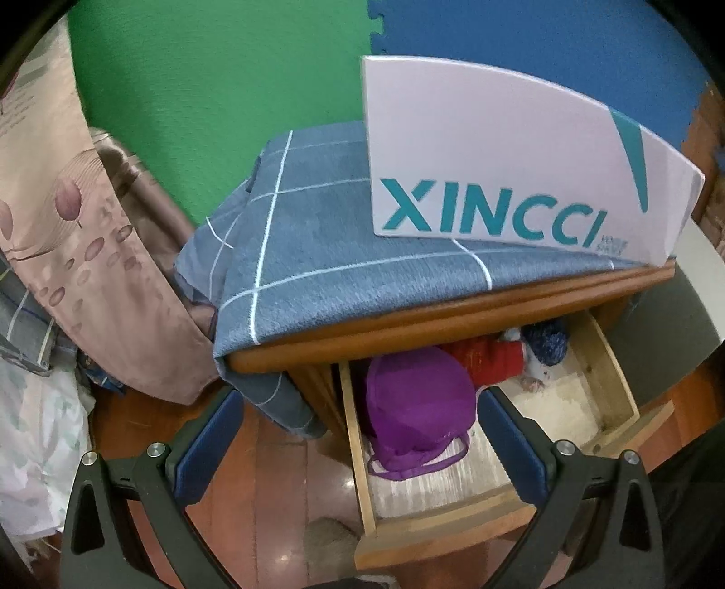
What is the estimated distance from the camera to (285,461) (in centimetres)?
51.2

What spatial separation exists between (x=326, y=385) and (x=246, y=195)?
365mm

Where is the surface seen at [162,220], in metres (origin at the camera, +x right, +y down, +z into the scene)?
(-0.424, -0.187, 0.466)

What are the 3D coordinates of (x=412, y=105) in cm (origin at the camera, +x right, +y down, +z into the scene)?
(2.5, -9.9, 10.8)

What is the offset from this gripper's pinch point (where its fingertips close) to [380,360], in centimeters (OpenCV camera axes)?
(2.0, 1.8, 14.7)

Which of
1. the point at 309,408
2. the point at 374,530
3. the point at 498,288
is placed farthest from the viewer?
the point at 309,408

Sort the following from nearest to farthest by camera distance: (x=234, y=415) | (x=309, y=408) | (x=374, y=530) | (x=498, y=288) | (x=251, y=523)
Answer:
(x=234, y=415) < (x=498, y=288) < (x=374, y=530) < (x=309, y=408) < (x=251, y=523)

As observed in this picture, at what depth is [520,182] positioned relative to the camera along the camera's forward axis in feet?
0.426

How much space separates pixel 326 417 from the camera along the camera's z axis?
0.329m

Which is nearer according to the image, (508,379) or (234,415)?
(234,415)

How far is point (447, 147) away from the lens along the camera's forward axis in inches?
4.88

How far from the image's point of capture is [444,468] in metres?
0.270

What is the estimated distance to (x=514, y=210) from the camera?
14.6cm

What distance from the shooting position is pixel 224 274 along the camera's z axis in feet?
1.366

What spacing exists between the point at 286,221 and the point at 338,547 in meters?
0.513

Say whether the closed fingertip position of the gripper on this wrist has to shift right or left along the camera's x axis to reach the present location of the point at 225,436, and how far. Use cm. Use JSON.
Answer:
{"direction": "left", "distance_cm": 5.0}

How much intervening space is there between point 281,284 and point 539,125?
0.167 m

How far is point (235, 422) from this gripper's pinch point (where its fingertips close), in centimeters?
6.1

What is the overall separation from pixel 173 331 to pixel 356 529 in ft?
1.716

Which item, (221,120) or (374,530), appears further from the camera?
(221,120)

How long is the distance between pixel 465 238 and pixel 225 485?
0.647 metres

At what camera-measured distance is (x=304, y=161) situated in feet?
0.896

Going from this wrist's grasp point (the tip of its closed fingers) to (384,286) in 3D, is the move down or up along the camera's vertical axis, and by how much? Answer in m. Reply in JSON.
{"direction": "up", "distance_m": 0.045}

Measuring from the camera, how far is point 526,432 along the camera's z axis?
0.236 feet

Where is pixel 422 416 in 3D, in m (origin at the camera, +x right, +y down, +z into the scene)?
(0.060, 0.106, 0.255)

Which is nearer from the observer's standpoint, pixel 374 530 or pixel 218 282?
pixel 374 530

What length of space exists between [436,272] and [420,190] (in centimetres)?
5.0
